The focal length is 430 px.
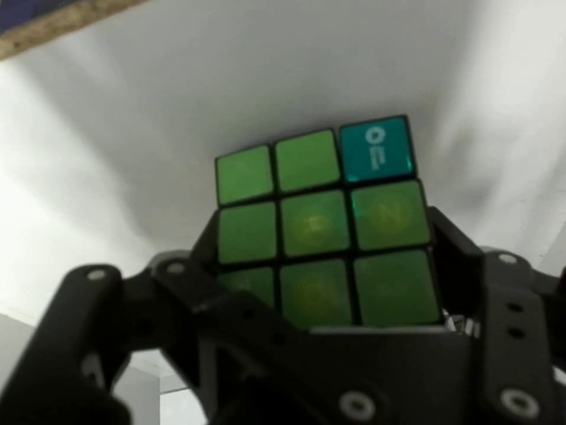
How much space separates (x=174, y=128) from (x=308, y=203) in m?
0.050

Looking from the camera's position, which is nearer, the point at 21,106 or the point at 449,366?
the point at 449,366

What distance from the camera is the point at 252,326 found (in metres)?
0.086

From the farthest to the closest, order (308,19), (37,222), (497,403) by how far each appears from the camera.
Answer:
1. (37,222)
2. (308,19)
3. (497,403)

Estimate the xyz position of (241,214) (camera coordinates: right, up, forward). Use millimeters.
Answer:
(-13, -1, 137)

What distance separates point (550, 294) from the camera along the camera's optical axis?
120 mm

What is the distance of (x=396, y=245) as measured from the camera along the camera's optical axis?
0.410ft

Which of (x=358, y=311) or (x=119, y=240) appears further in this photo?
(x=119, y=240)

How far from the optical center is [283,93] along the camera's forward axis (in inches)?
5.34

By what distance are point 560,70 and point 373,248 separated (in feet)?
0.278

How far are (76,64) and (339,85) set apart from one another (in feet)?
0.255

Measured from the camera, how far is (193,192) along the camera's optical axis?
16.6 cm

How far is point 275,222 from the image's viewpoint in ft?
0.439

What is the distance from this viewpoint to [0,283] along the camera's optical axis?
19.5 centimetres

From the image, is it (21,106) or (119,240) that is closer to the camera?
(21,106)

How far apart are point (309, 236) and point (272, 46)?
0.183 feet

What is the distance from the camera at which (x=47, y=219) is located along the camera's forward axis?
16.6 centimetres

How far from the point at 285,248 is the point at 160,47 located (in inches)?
2.66

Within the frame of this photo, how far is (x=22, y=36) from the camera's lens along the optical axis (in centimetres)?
11.3

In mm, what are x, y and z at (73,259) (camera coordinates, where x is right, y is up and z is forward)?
(-95, -21, 190)

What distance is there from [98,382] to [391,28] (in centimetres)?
11.5

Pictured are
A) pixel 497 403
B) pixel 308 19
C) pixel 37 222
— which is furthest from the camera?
pixel 37 222

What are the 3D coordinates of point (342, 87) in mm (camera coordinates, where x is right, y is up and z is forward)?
(18, 39, 137)
